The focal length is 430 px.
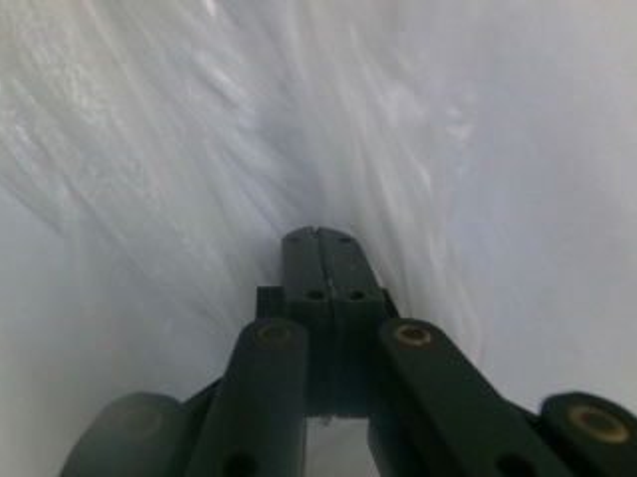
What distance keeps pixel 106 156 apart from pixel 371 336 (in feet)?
0.25

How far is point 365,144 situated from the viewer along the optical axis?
0.12 meters

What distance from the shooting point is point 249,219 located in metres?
0.12

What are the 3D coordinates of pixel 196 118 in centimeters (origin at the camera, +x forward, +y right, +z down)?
(10.7, -3.1, -3.0)

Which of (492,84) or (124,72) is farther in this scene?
(492,84)

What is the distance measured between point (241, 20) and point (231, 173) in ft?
0.12

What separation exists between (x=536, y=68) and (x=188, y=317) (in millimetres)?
120

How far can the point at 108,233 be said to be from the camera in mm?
109

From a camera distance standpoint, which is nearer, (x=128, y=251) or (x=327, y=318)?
(x=327, y=318)

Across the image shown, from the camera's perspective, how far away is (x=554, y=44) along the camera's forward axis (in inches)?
4.98

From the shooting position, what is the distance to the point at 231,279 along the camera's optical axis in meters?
0.12

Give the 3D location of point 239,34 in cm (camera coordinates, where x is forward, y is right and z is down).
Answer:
(9.9, -1.8, -4.8)

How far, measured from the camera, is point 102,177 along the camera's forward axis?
0.10 meters

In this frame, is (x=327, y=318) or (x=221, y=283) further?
(x=221, y=283)

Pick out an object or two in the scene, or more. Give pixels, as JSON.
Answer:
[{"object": "film", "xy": [156, 128]}]

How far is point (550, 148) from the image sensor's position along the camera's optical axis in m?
0.13

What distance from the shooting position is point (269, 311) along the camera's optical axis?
84mm
